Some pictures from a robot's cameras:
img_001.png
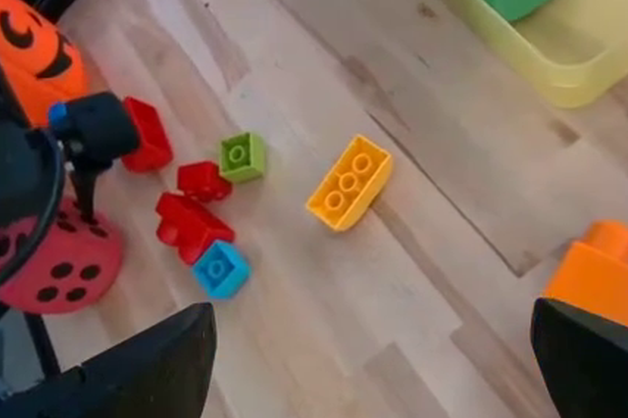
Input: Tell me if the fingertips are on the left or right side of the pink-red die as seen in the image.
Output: Right
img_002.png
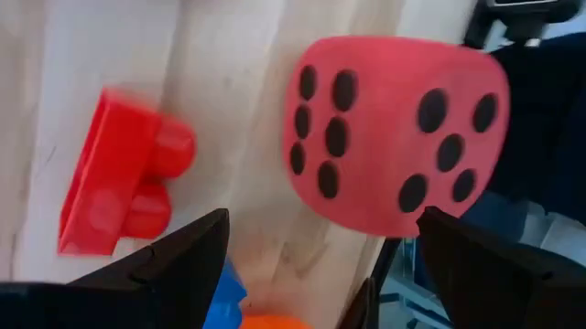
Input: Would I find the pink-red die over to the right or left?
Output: Right
